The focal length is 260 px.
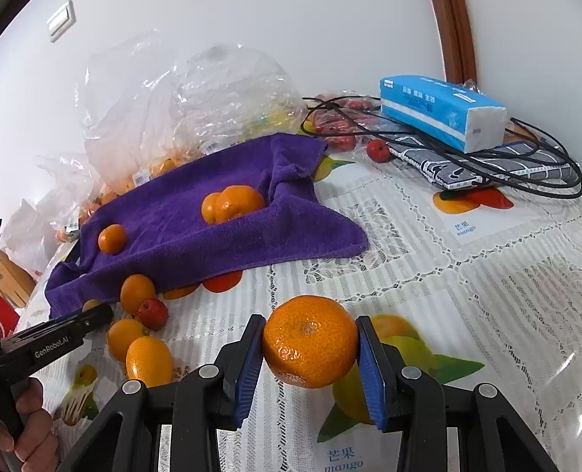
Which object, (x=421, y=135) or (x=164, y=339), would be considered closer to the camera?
(x=164, y=339)

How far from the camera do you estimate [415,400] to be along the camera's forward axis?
0.057 m

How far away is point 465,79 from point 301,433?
0.629 m

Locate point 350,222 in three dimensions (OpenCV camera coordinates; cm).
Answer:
(4.3, -1.0, 18.9)

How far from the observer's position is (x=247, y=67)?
9.89 inches

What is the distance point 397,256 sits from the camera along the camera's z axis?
0.549ft

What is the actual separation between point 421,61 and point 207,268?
568 millimetres

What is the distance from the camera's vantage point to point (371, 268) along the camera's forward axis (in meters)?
0.167

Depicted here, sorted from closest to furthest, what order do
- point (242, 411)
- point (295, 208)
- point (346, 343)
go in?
1. point (242, 411)
2. point (346, 343)
3. point (295, 208)

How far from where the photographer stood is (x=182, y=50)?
38.9 centimetres

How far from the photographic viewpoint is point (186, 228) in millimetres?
273

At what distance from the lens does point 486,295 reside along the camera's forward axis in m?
0.122

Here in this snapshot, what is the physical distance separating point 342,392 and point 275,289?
0.283 ft

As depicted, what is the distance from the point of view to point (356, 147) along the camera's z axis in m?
0.312

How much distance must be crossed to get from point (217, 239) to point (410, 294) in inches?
5.40

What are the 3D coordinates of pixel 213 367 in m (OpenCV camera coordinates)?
(-0.026, 0.042, 0.074)

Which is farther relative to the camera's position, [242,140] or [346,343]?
[242,140]

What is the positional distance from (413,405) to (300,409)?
71 mm

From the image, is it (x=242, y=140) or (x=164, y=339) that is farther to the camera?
(x=242, y=140)

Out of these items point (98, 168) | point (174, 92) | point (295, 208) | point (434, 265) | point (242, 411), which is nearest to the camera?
point (242, 411)

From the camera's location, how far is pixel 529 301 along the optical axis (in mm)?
105

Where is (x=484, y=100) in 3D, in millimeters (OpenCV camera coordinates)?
(211, -159, 205)

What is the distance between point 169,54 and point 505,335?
0.490 m
